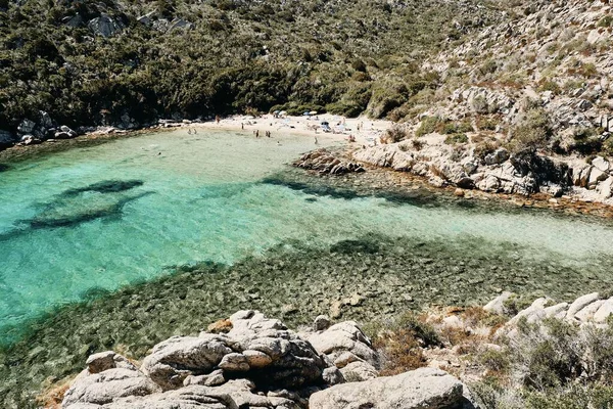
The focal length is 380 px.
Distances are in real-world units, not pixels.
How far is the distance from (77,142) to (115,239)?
39042mm

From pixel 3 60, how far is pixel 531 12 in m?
86.9

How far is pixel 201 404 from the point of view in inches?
290

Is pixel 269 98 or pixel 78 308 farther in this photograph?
pixel 269 98

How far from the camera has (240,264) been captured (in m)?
21.7

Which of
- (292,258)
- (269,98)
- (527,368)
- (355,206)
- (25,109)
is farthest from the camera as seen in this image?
(269,98)

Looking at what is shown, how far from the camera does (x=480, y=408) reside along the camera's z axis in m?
8.05

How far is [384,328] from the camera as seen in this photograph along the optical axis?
15.2 metres

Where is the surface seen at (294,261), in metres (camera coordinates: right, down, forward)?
(-0.69, 3.33, 22.05)

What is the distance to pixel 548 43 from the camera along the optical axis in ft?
152

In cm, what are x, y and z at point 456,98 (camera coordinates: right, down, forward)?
(1828, -1291, 4591)

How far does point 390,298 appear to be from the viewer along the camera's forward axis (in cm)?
1834

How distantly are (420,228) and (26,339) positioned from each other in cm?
2267

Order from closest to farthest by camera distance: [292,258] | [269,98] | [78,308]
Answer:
[78,308] < [292,258] < [269,98]

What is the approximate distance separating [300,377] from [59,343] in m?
11.9

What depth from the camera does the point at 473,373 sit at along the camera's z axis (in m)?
11.7

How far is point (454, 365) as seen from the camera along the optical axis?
1234 centimetres

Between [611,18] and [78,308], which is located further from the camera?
[611,18]

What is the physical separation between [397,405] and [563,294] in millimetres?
14885

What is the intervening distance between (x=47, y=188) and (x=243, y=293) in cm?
2779

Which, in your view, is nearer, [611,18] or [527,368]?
[527,368]

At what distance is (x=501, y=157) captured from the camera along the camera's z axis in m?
34.2

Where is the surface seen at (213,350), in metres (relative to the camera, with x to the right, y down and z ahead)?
(-2.25, 3.50, 9.05)
